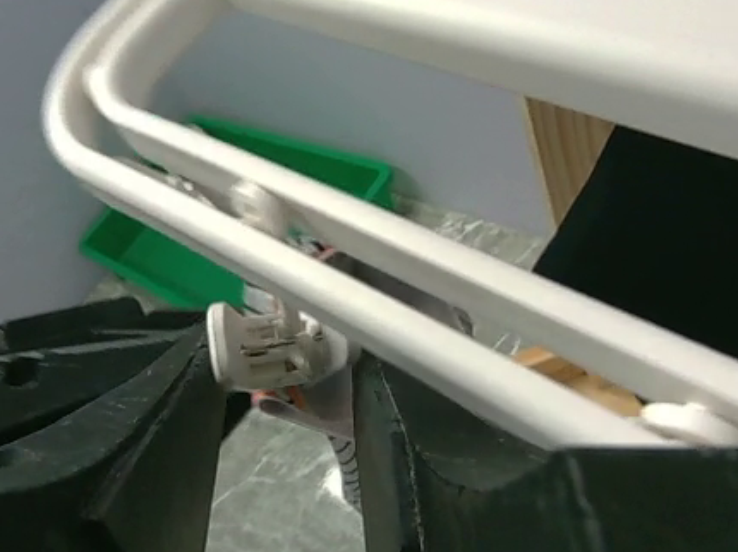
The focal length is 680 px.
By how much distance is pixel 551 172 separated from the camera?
1.211 feet

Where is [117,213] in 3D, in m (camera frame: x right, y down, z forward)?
(-0.339, -0.084, 0.881)

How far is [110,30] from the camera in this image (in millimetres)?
142

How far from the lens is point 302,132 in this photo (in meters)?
0.824

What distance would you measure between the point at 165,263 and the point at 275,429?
0.310 meters

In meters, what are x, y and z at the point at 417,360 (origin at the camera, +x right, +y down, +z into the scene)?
(0.007, 0.012, 0.097)

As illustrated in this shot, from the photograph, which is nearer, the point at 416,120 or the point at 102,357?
the point at 102,357

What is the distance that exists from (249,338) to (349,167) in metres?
0.638

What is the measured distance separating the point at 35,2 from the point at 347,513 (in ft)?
2.162

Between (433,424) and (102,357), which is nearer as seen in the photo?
(433,424)

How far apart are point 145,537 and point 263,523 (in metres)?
0.570

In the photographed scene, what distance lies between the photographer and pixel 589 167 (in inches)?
14.46

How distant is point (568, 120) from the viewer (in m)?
0.340

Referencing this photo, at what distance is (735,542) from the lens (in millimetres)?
33

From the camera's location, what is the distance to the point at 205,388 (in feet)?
0.399

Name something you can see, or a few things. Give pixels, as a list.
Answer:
- hanger bars (522, 4)

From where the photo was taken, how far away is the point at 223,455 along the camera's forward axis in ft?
2.197

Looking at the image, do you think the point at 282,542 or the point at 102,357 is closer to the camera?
the point at 102,357
